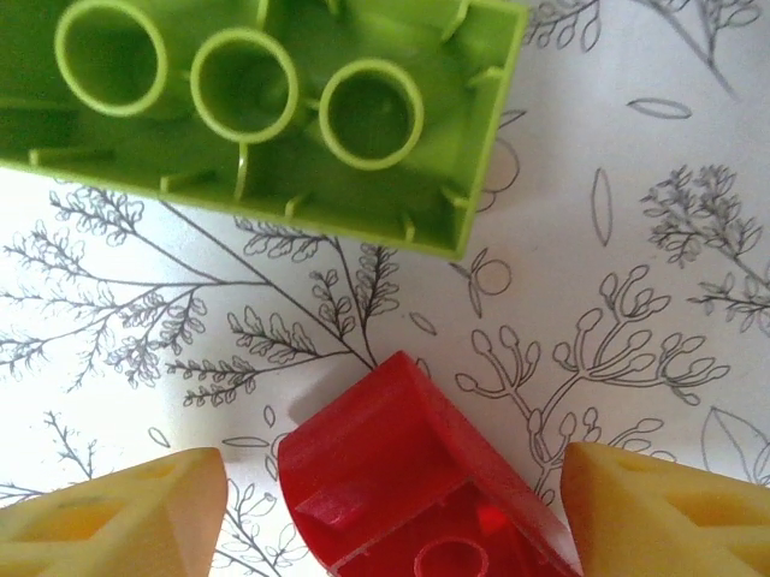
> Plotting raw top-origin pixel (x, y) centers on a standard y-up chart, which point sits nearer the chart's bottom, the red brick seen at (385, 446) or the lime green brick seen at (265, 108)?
The lime green brick
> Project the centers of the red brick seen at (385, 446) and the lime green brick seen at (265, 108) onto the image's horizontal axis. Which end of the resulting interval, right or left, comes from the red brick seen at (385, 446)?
Right
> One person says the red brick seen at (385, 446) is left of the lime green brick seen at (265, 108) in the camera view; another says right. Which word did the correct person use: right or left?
Right
